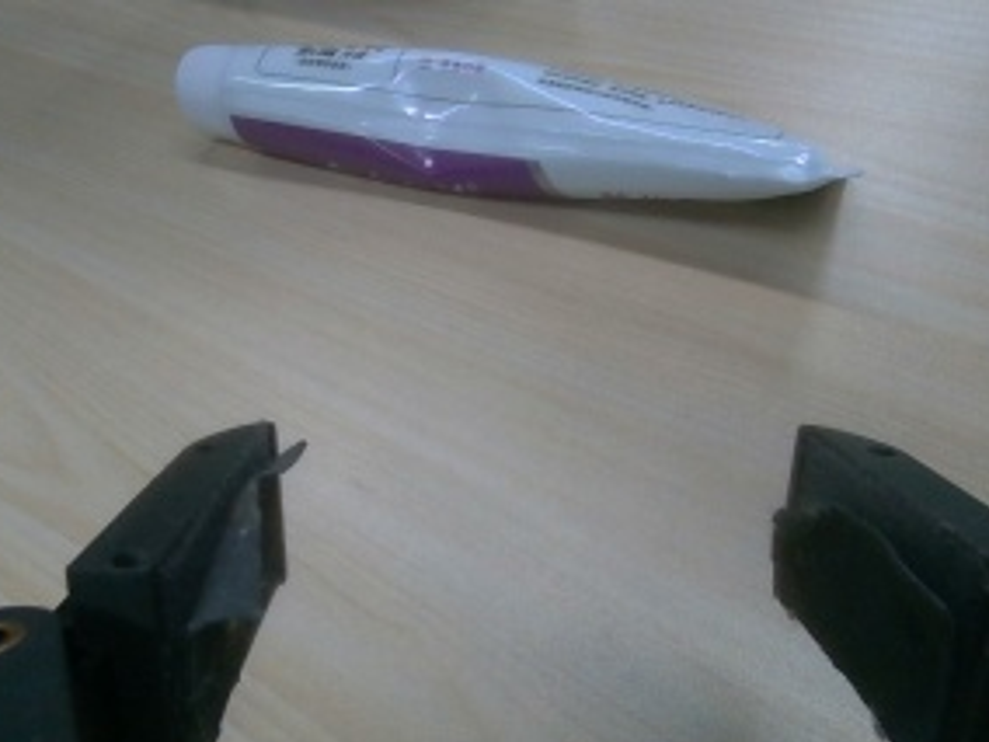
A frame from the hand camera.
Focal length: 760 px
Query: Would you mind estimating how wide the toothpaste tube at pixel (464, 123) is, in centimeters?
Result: 3.5cm
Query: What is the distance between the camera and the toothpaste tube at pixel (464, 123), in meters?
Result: 0.203m
